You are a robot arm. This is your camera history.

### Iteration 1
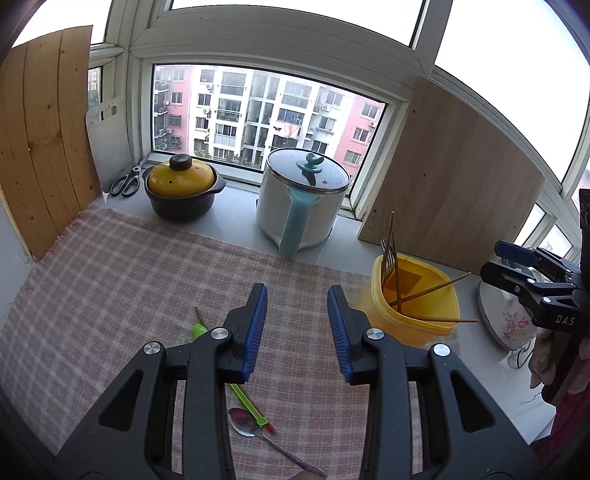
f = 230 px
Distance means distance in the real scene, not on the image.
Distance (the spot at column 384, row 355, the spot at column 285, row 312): 307 millimeters
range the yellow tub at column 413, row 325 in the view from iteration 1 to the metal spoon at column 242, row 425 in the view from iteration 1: 243 millimeters
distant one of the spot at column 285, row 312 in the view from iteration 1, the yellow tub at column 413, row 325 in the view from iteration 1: The spot at column 285, row 312 in the view from iteration 1

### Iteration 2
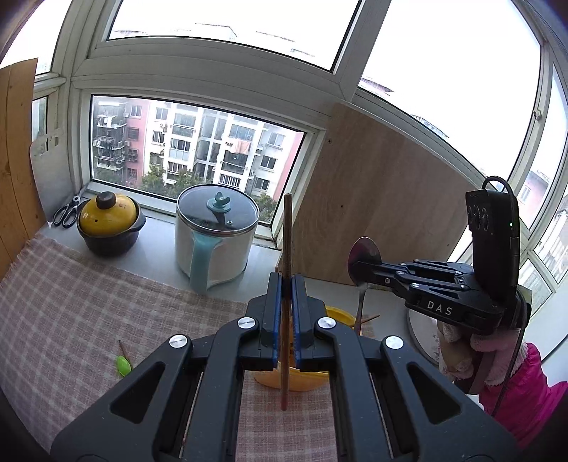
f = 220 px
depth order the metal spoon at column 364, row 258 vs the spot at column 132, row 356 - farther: The spot at column 132, row 356

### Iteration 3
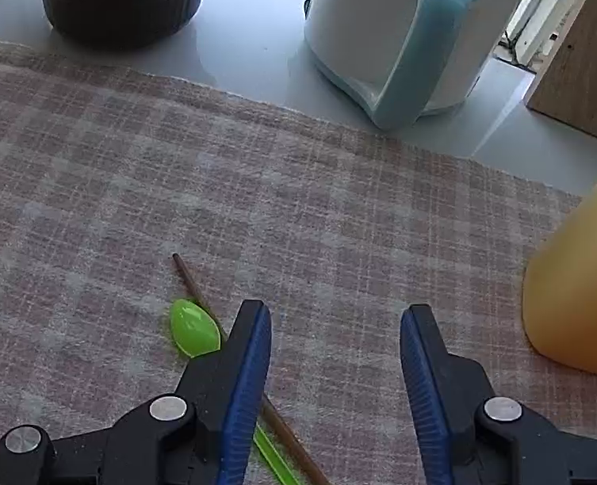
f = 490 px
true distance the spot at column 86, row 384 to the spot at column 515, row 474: 235 millimeters
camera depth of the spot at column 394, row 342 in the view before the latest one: 64 millimeters

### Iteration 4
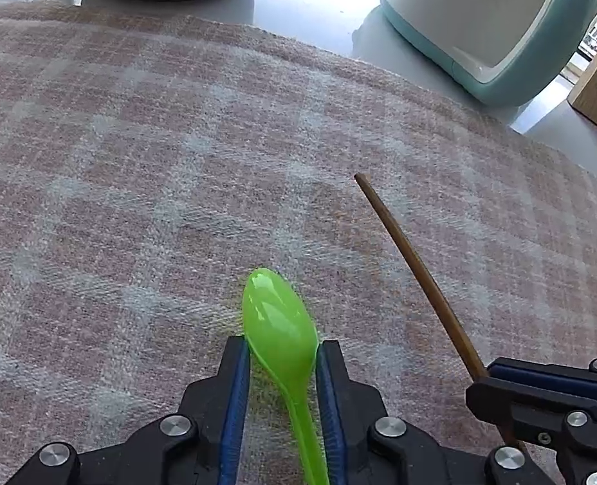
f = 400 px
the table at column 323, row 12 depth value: 271 millimeters
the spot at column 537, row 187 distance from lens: 239 millimeters
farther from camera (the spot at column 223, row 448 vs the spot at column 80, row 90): The spot at column 80, row 90
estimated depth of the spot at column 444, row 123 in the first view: 371 millimeters
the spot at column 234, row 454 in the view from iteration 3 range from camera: 79 millimeters

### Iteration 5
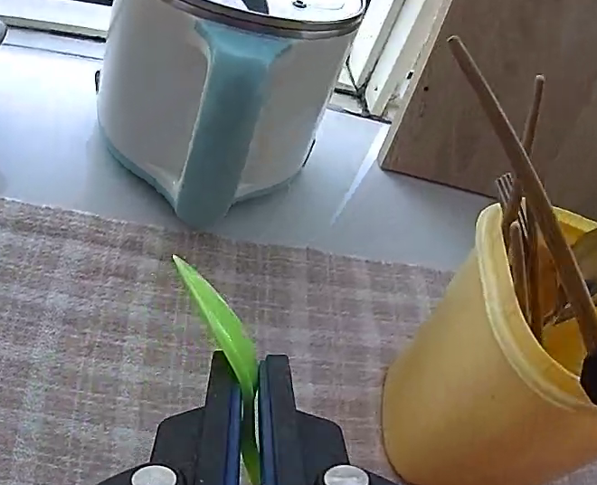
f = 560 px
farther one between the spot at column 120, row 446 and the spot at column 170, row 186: The spot at column 170, row 186
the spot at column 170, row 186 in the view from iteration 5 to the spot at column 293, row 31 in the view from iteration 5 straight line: 129 millimeters
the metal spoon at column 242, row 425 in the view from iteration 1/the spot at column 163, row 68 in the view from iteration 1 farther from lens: The spot at column 163, row 68 in the view from iteration 1
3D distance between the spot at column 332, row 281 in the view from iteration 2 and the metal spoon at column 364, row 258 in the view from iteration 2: 397 millimeters
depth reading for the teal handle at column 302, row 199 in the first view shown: 359 millimeters
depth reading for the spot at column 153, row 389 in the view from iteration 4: 121 millimeters
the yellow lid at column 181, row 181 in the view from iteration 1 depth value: 394 millimeters
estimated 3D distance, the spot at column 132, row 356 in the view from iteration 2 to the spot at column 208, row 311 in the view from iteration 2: 178 millimeters
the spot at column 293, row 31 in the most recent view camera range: 299 millimeters
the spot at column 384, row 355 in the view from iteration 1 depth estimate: 65 millimeters
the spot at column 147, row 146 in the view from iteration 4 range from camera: 166 millimeters
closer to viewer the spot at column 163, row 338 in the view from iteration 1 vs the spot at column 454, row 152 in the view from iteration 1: The spot at column 163, row 338 in the view from iteration 1
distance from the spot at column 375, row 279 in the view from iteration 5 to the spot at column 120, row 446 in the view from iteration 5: 215 millimeters
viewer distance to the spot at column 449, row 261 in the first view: 554 millimeters
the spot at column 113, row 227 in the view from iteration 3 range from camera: 294 millimeters
